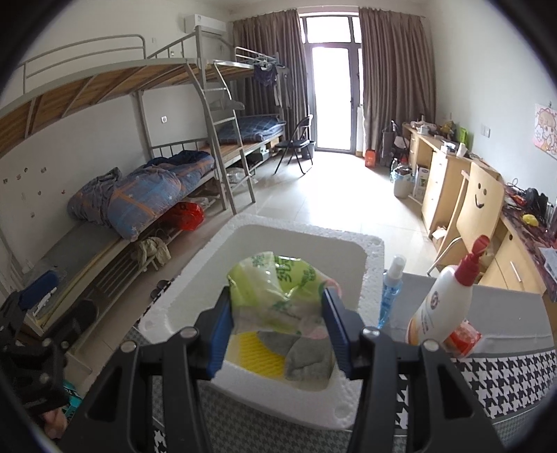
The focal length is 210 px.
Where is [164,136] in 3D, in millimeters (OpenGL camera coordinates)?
(-1386, 1224, -2099)

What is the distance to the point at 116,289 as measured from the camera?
1162 mm

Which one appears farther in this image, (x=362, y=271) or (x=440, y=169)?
(x=440, y=169)

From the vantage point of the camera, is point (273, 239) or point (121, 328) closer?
point (273, 239)

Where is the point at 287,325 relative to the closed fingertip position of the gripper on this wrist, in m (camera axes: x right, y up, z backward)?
(0.003, -0.010, 0.025)

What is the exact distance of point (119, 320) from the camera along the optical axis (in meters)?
1.034

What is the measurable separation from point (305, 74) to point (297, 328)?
3.589 meters

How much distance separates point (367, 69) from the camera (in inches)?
87.62

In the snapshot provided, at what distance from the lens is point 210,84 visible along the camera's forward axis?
2.436m

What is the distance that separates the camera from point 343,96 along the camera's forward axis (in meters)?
2.764

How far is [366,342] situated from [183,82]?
3020mm

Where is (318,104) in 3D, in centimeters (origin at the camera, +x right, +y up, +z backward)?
(63.6, 219.0, -297.6)

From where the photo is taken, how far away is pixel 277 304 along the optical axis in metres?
0.100

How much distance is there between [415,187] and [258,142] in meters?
1.981

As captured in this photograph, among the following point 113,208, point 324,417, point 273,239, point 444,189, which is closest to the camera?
point 324,417

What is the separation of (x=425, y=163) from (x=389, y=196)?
58.4 centimetres

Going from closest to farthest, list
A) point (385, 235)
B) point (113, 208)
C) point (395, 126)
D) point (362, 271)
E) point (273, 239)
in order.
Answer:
point (362, 271)
point (273, 239)
point (113, 208)
point (385, 235)
point (395, 126)

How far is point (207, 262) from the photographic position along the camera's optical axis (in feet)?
0.623

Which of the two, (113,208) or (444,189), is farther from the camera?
(444,189)

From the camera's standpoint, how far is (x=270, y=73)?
2.039 metres

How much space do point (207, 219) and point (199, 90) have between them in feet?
3.779

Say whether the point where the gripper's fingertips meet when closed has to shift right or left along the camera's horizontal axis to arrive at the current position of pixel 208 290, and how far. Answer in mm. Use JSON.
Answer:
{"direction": "left", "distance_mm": 68}

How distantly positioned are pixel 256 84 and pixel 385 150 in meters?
2.342

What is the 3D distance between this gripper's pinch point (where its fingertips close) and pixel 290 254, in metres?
0.098

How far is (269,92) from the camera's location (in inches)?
115.21

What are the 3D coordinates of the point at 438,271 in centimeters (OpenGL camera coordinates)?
(111.7, -24.1, -118.0)

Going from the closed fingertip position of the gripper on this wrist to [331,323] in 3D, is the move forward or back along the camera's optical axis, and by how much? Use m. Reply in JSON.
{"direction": "back", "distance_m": 0.041}
